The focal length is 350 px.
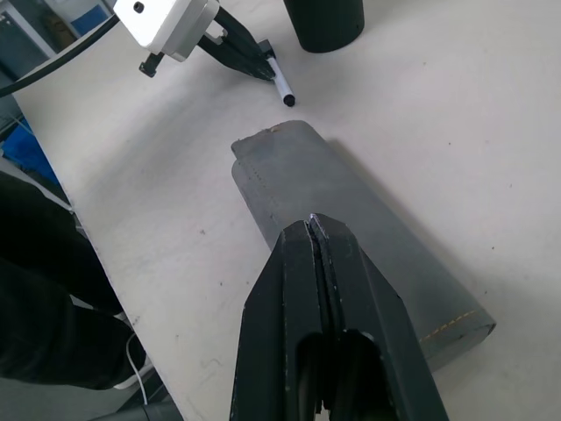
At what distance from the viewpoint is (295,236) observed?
8.1cm

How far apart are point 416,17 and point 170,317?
24.7 centimetres

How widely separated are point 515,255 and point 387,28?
18.0 cm

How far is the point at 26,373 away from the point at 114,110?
49.0 cm

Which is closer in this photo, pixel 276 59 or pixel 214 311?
pixel 214 311

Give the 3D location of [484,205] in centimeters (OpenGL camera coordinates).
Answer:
(9.0, 0.3, -14.8)

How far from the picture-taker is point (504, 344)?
0.386 ft

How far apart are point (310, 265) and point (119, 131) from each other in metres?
0.281

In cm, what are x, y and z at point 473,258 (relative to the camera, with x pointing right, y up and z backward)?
(8.0, -1.9, -13.9)

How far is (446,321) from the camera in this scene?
0.352 feet

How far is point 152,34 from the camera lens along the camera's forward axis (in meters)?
0.201

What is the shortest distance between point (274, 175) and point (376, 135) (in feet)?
0.220

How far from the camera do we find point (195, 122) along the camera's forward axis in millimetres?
256

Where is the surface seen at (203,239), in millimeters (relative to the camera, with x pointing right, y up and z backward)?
(-40, -15, -194)

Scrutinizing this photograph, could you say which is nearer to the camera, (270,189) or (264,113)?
(270,189)

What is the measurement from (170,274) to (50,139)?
25.5 centimetres

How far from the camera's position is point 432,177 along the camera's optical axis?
166 millimetres

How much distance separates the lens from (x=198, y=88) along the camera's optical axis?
0.280 meters

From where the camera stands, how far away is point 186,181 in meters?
0.226

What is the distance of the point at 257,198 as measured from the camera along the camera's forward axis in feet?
0.545

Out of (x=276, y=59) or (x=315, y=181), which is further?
(x=276, y=59)
